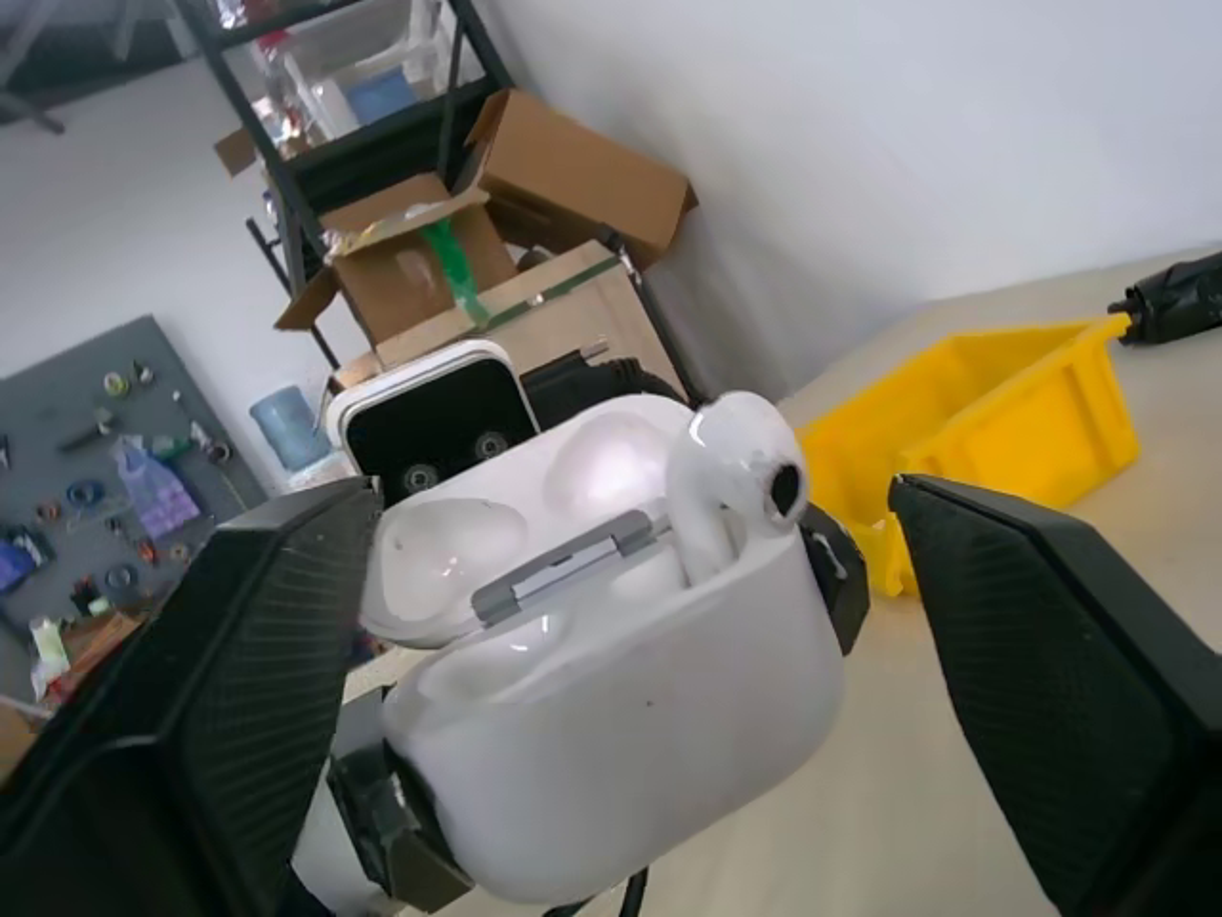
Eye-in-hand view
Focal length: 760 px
The physical width of the earbud at pixel (x=736, y=459) comes out to 18 mm.
